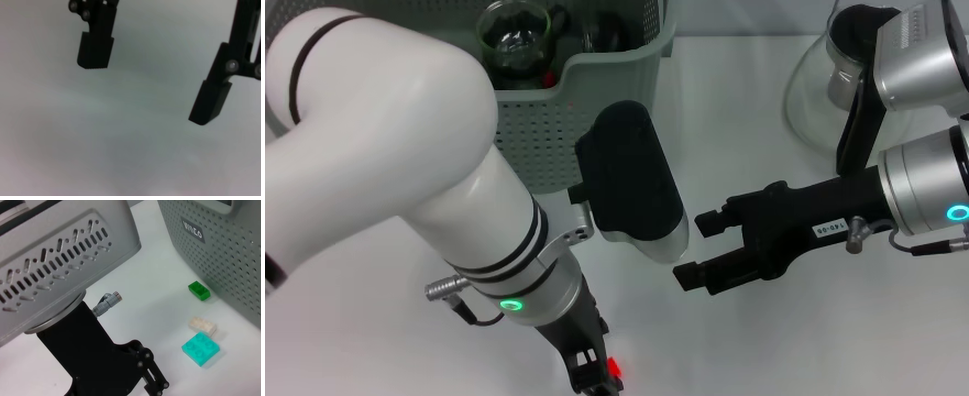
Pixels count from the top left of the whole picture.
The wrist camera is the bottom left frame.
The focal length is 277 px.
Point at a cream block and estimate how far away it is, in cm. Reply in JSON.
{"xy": [203, 325], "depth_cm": 34.7}
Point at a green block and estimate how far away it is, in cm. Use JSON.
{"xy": [199, 291], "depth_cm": 38.9}
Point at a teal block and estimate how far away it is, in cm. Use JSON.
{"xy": [200, 348], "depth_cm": 32.2}
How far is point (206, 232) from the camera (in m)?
0.302
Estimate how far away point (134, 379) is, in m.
0.230
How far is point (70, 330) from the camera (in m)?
0.197
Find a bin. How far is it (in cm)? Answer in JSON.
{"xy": [231, 253], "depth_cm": 27.6}
